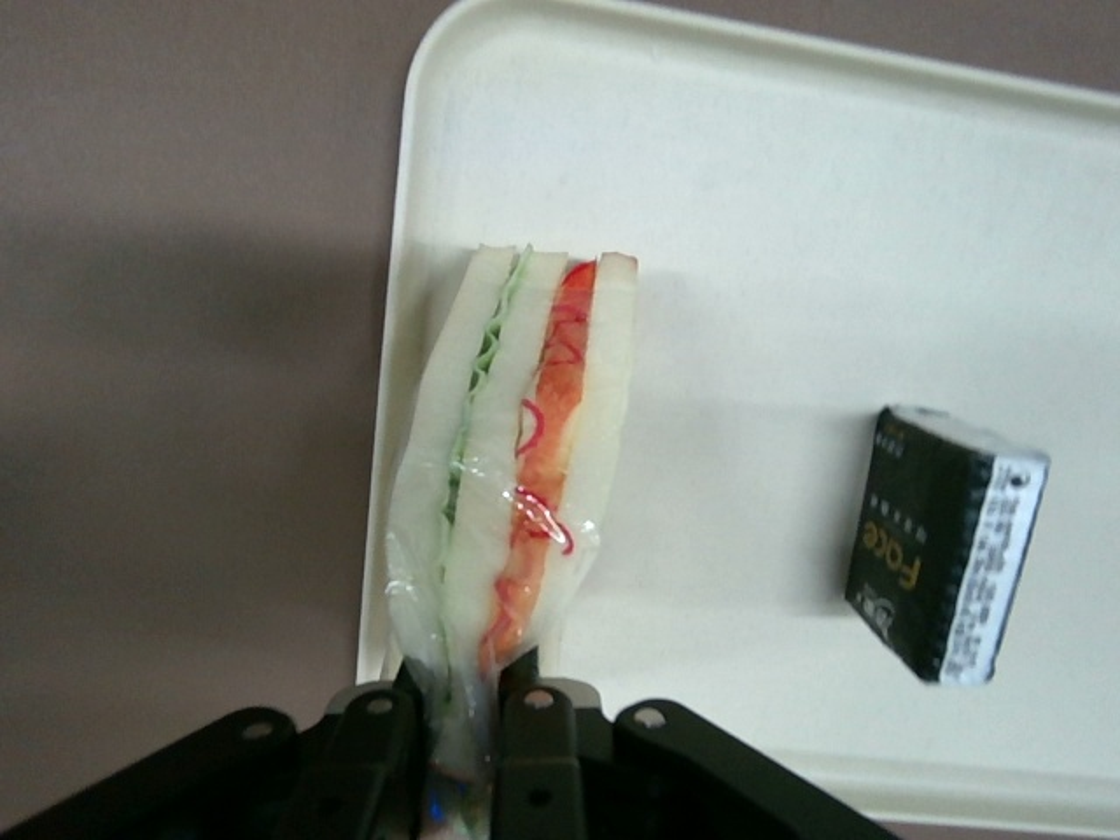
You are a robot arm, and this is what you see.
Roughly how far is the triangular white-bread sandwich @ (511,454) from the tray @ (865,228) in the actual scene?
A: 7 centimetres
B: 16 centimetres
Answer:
B: 16 centimetres
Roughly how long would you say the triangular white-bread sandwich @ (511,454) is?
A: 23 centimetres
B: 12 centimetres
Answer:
B: 12 centimetres
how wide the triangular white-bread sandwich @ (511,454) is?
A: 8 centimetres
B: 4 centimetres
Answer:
B: 4 centimetres
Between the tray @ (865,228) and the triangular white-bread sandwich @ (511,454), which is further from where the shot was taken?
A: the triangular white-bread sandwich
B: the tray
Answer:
B: the tray
